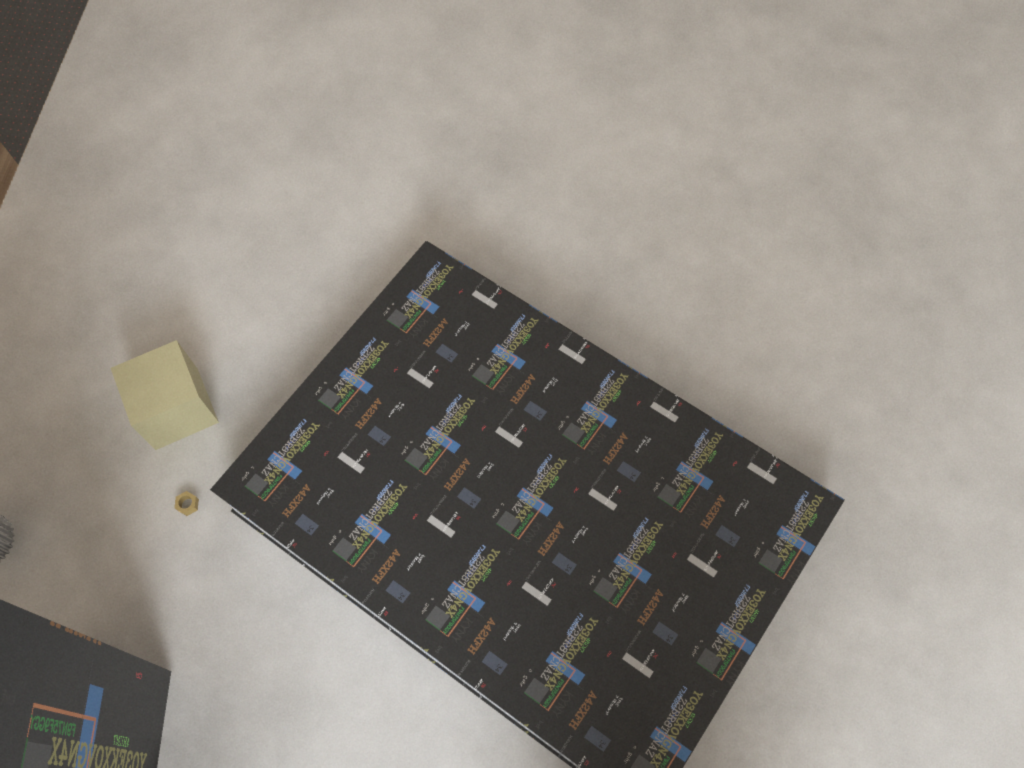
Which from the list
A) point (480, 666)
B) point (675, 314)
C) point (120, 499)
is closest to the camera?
point (480, 666)

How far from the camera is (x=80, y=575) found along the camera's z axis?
46.2 cm

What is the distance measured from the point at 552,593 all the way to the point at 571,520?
0.033 m

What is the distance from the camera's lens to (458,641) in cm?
41.3

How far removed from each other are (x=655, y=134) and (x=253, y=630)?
337 millimetres

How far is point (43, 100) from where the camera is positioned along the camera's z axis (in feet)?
4.638

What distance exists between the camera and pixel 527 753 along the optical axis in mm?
427

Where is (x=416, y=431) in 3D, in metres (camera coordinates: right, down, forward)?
(-0.043, 0.022, 0.452)

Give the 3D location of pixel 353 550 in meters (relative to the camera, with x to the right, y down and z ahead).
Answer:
(-0.069, 0.072, 0.430)

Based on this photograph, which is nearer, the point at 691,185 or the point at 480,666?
the point at 480,666

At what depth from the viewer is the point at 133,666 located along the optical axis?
0.401 m

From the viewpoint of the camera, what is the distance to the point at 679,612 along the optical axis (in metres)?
0.417

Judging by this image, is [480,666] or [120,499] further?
[120,499]

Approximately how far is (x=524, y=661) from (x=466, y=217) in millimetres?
243

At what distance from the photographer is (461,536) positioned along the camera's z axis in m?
0.431

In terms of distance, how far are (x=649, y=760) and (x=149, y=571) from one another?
9.51 inches

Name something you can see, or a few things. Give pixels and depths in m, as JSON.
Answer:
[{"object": "cube", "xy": [164, 395], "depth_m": 0.462}]

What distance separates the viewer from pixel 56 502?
0.477m
